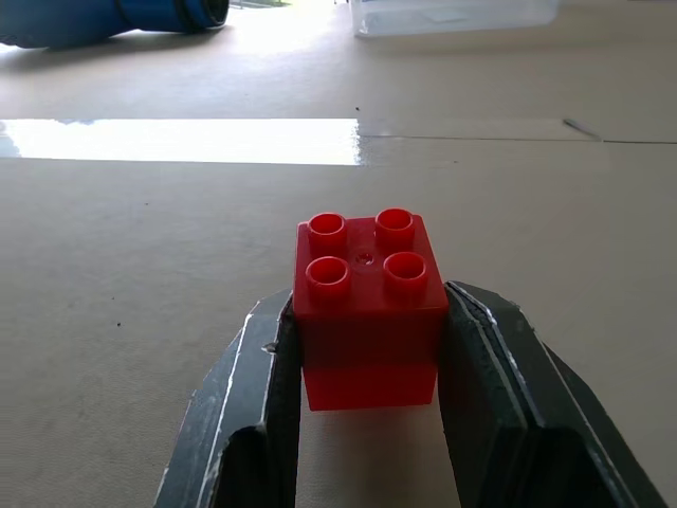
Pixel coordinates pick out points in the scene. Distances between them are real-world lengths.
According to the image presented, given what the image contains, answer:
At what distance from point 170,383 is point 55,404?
0.03 meters

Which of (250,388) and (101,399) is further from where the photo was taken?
(101,399)

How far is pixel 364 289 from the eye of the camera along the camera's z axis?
0.08 m

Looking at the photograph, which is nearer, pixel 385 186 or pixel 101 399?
pixel 101 399

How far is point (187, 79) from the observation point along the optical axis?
0.33 m

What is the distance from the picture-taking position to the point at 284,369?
0.07m

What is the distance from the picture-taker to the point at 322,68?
32.1 cm

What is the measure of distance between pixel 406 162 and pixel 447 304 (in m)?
0.13

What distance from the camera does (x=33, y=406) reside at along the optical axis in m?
0.12

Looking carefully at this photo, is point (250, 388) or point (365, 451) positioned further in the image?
point (365, 451)

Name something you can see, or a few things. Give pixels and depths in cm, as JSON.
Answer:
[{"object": "red cube", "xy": [368, 306], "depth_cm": 8.1}]

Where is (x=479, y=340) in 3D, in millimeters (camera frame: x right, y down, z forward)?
(24, 14, 68)

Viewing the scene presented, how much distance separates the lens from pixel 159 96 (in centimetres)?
30.7

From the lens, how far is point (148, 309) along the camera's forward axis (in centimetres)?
14.1

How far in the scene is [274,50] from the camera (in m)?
0.37

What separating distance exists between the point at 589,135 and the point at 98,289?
8.93 inches

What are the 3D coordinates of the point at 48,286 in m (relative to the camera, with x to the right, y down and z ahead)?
(-0.106, 0.012, 0.158)

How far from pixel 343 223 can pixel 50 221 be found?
0.17m
